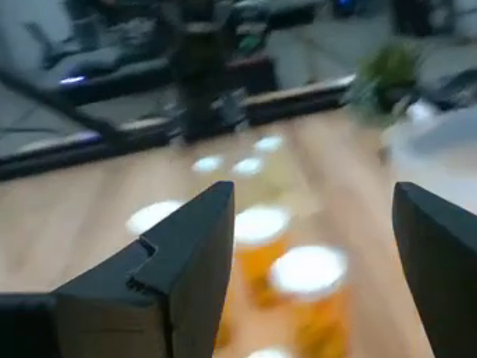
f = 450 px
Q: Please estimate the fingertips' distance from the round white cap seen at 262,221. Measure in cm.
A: 24.5cm
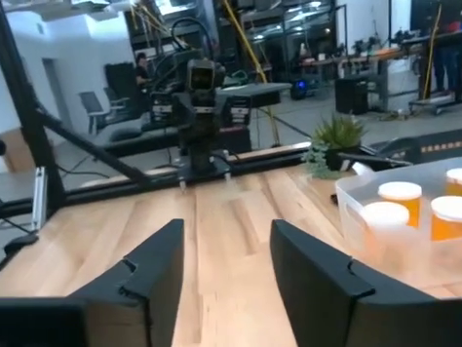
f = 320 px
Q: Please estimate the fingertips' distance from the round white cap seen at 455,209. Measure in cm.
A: 32.9cm
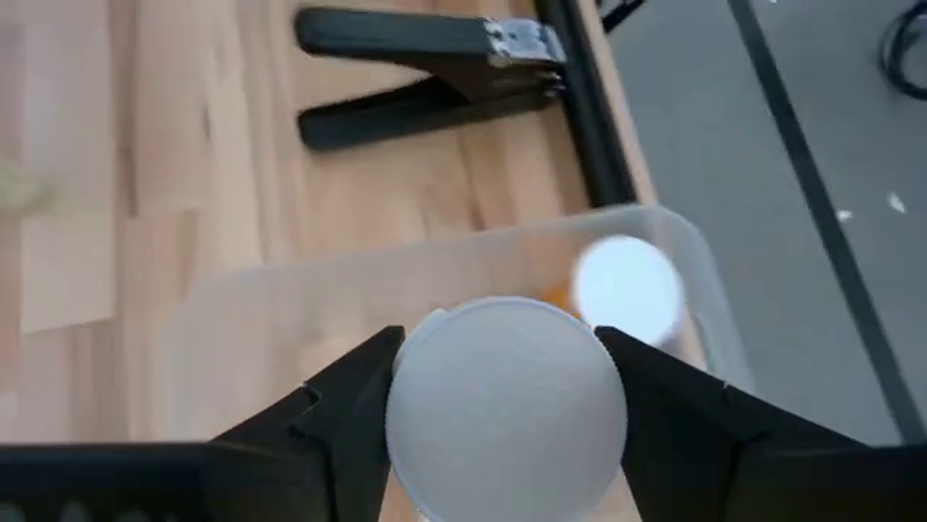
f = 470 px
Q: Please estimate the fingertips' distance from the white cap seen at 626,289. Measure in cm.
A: 8.9cm
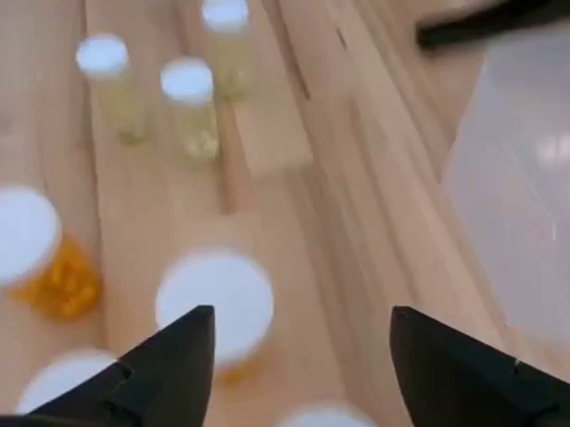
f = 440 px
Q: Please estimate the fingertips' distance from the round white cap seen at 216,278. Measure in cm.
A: 7.0cm
